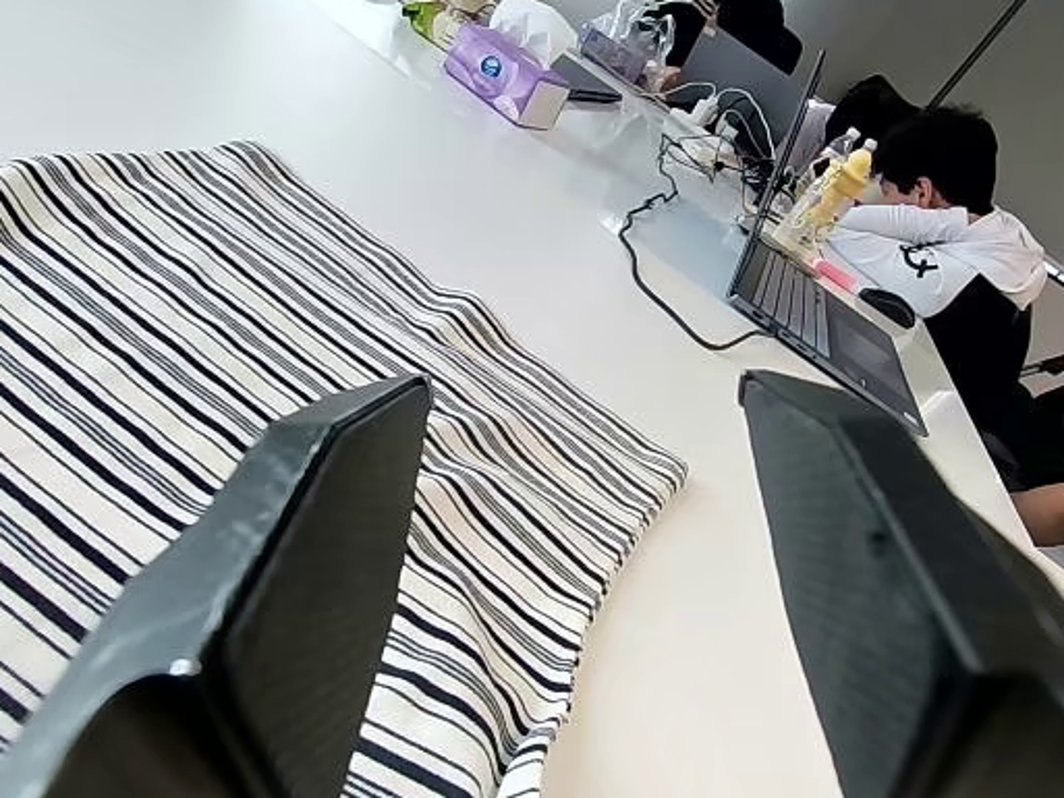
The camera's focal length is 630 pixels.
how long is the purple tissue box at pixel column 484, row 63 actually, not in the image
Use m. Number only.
0.140
